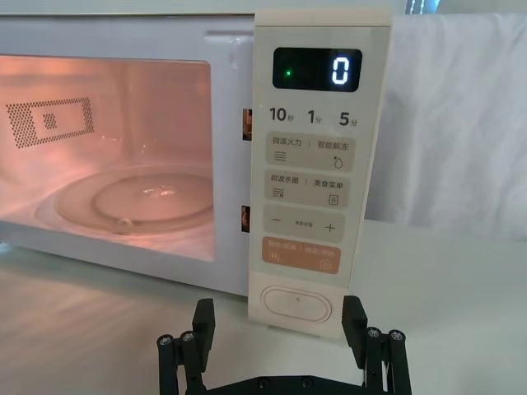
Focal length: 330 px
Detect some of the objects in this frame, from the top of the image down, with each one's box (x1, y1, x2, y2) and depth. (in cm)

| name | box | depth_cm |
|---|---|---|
| white microwave oven | [0, 9, 389, 326] | 20.5 |
| white cloth | [366, 14, 527, 240] | 52.2 |
| glass turntable plate | [54, 165, 213, 234] | 42.6 |

